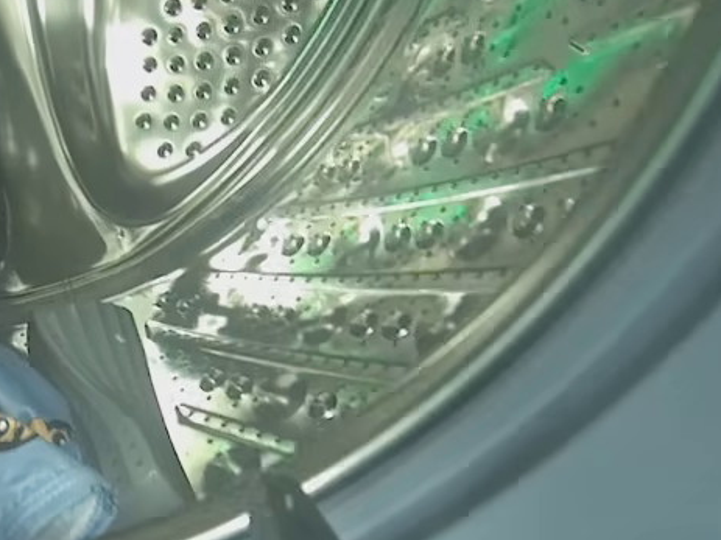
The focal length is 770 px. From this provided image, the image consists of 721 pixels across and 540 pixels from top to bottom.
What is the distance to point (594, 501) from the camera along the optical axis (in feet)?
0.478

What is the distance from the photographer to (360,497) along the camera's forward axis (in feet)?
0.576

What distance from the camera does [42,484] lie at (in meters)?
0.244

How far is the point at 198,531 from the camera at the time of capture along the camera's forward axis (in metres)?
0.186

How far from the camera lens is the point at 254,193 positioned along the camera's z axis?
44.0 cm

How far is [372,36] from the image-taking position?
0.427 metres

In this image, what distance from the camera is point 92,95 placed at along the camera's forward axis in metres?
0.391
